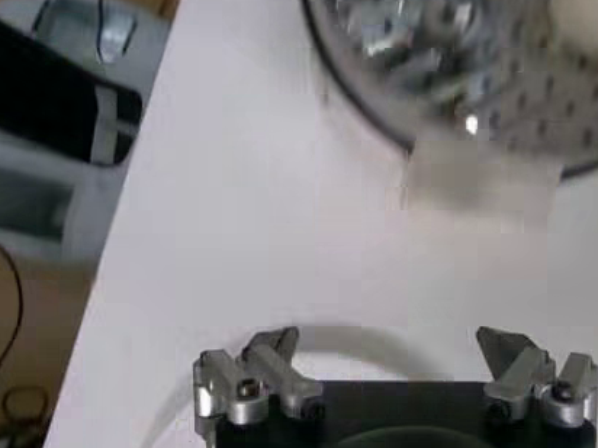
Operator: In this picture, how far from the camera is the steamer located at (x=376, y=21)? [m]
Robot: 0.327
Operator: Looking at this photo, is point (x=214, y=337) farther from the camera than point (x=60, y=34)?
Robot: no
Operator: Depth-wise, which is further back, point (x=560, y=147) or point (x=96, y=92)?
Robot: point (x=96, y=92)
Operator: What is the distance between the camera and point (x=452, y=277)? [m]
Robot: 0.449
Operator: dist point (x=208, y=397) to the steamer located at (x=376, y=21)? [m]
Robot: 0.268
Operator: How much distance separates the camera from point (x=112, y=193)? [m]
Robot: 1.013
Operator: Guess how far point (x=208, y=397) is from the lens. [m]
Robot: 0.167
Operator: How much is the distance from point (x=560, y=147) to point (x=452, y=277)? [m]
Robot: 0.217
